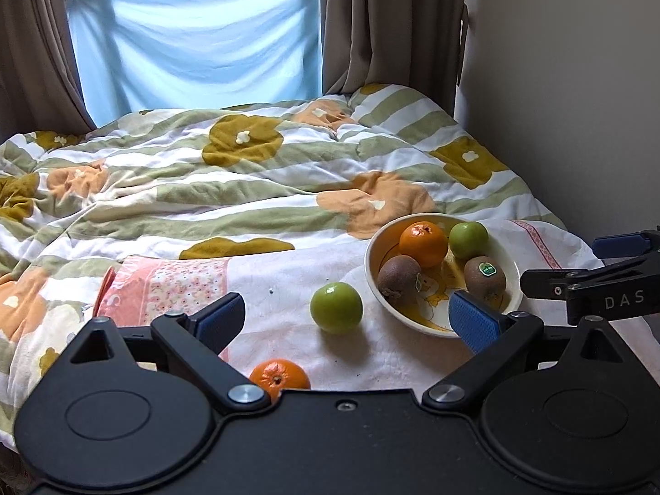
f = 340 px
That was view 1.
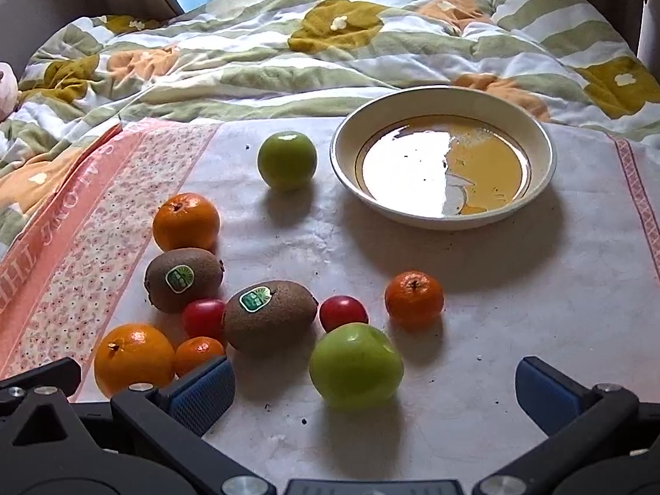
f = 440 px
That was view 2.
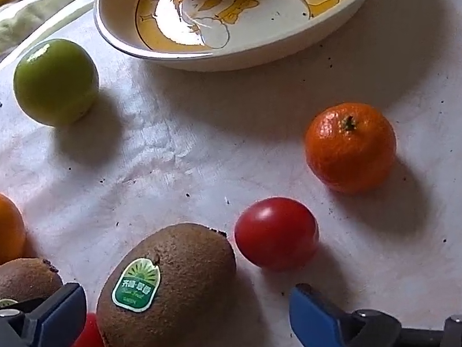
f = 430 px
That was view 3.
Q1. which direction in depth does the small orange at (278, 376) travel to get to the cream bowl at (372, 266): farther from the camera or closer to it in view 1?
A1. farther

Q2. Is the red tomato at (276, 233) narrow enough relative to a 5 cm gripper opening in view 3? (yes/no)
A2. yes

